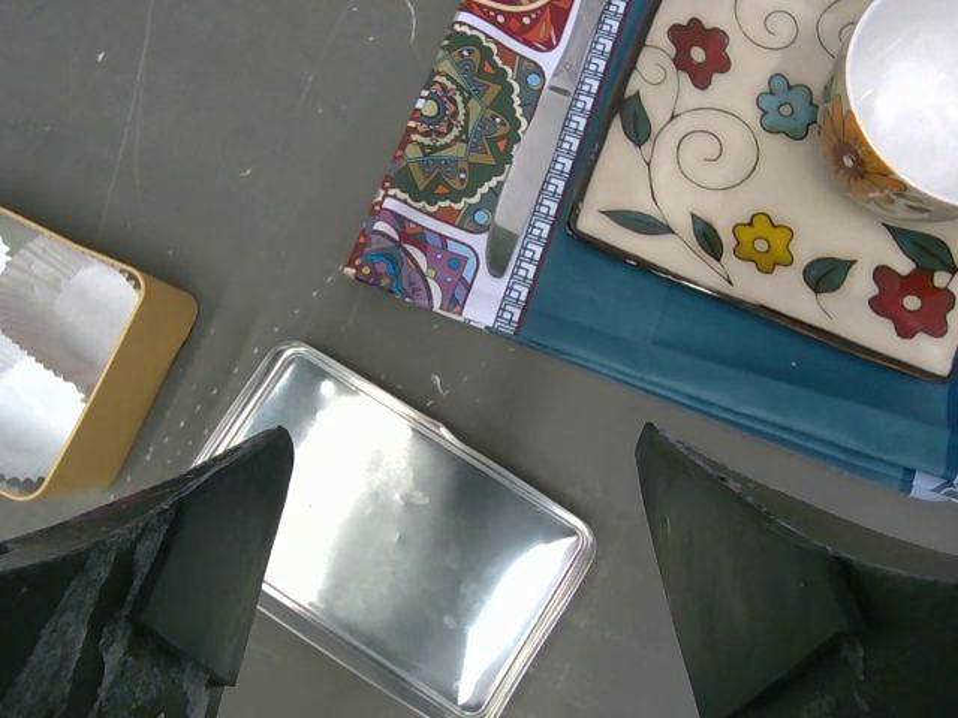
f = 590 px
A cursor meant for the knife at x=533, y=156 was placed on the cup at x=889, y=100 by mistake. Which direction, as seen in this photo, corrects it: right or left?
left
Does a push to the left in the image carry the knife at x=533, y=156 toward or away from the cup at x=889, y=100?
away from
